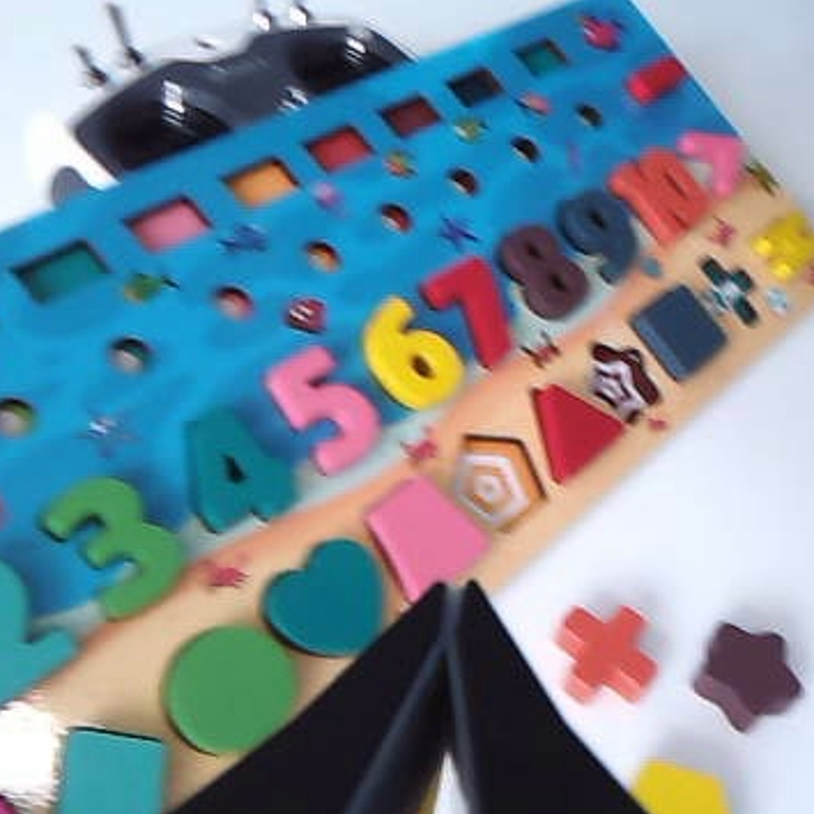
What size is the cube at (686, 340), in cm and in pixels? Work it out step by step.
Physical size ≈ 3.5 cm
Opposite edges: (657, 300), (705, 365)
Size in the image = √((705 − 657)² + (365 − 300)²) = 81 px
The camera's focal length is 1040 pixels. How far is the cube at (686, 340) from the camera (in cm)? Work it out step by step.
Distance = focal length × physical size ÷ size in the image = 1040 × 3.5 ÷ 81 = 44.9 cm
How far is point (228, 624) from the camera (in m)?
0.345
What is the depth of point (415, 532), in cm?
37.2
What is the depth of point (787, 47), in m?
0.619
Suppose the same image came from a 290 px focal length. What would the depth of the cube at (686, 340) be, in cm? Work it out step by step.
Distance = focal length × physical size ÷ size in the image = 290 × 3.5 ÷ 81 = 12.5 cm
